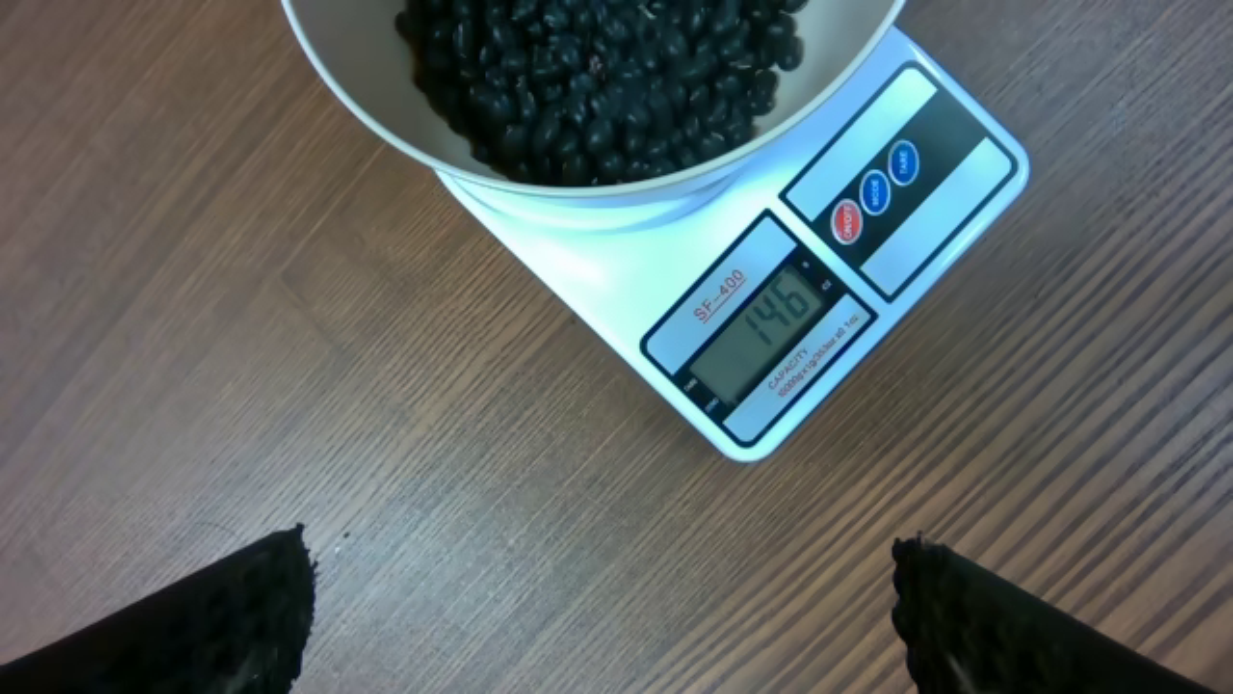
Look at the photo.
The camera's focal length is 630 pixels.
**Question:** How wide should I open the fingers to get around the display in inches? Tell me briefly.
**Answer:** Looks like 0.9 in.

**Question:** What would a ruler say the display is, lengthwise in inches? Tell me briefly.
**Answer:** Roughly 2.0 in at its longest.

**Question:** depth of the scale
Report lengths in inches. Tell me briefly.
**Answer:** Its depth is about 8.8 in.

